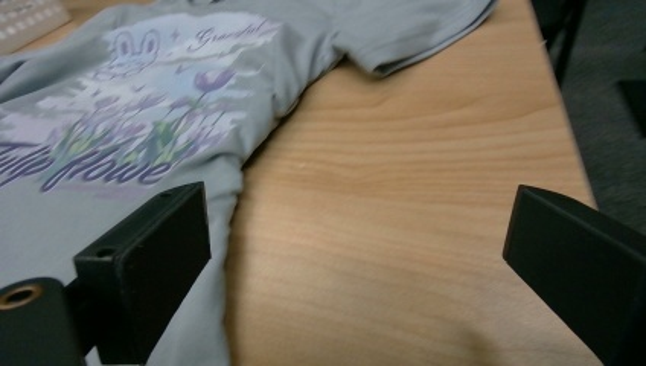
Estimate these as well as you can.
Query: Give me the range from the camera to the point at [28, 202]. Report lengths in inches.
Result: 8.0 in
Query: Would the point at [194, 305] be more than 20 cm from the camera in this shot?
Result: no
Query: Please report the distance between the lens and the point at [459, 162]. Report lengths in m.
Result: 0.163 m
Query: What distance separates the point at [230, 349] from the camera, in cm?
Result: 11.9 cm
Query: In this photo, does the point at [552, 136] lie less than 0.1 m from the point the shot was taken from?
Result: no
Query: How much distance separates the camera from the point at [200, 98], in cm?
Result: 25.1 cm
